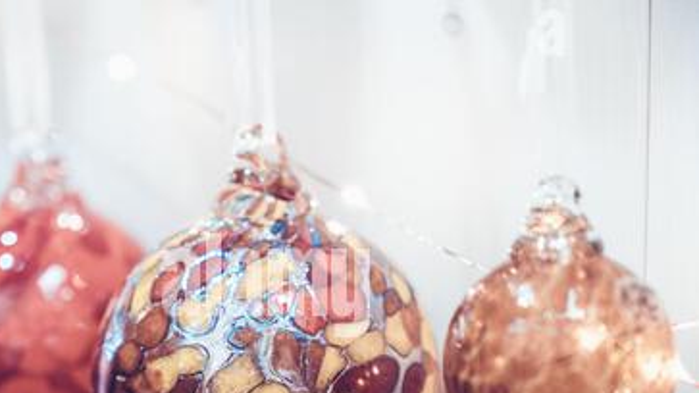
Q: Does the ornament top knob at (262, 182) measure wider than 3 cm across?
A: No
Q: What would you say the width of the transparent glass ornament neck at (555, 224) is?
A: 1.7 cm
